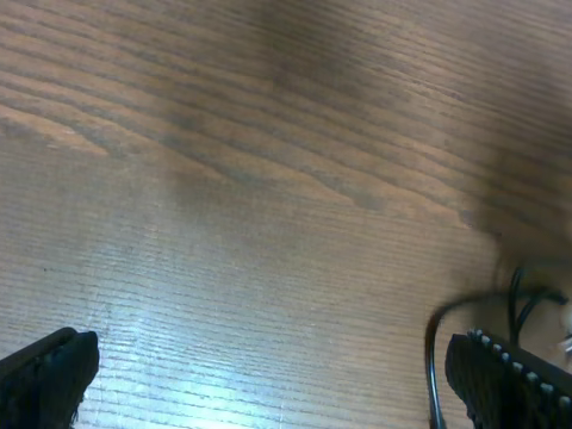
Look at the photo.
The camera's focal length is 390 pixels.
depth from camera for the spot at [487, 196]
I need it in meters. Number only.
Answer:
0.285
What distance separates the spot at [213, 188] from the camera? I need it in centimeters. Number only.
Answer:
24.5
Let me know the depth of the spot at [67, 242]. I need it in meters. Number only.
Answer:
0.227
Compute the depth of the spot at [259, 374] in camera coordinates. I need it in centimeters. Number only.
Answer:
25.0
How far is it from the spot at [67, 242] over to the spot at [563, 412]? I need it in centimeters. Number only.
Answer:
24.1
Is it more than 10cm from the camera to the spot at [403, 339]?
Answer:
Yes.
